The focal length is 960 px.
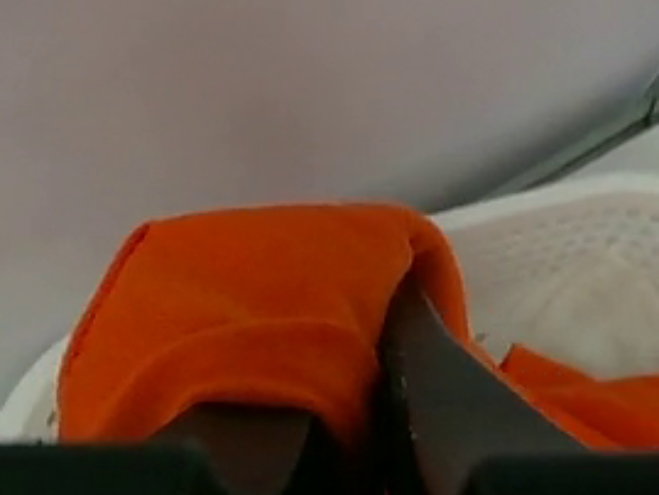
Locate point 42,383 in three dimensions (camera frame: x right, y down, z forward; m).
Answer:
(-0.108, 0.051, 0.373)

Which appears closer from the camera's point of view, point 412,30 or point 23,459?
point 23,459

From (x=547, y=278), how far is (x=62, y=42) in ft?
1.025

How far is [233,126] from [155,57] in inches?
2.58

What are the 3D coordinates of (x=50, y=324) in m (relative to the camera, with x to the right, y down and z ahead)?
(-0.105, 0.028, 0.370)

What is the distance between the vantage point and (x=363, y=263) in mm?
122

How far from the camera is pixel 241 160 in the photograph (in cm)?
33.9

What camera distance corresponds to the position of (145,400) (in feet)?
0.325

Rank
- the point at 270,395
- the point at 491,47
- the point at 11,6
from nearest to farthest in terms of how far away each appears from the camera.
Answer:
the point at 270,395, the point at 11,6, the point at 491,47

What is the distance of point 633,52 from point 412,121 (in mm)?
166

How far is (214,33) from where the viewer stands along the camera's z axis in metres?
0.255

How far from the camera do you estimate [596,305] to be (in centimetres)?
47.6

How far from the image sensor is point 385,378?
0.333 feet

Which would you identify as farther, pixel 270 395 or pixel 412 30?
pixel 412 30

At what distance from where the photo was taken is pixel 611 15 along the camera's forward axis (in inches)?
16.87

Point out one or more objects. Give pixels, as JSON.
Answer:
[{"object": "freed orange t-shirt", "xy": [231, 317]}]

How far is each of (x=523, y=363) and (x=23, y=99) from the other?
258 millimetres

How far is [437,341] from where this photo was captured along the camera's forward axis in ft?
0.358
